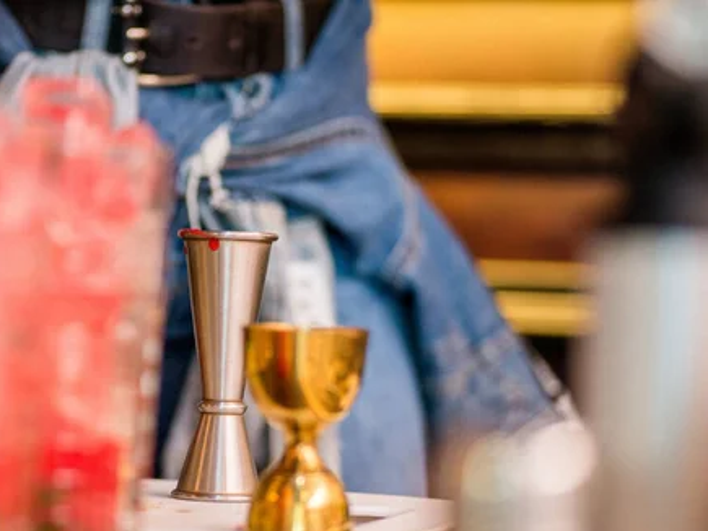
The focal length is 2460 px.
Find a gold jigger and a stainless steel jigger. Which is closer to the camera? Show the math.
Gold jigger: pixel (301, 412), depth ~ 93.4 cm
Stainless steel jigger: pixel (222, 360), depth ~ 107.6 cm
Compare the depths: 93.4 < 107.6
Closer: gold jigger
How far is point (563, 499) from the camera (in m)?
0.746
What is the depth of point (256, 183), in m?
1.512
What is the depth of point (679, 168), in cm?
69.3
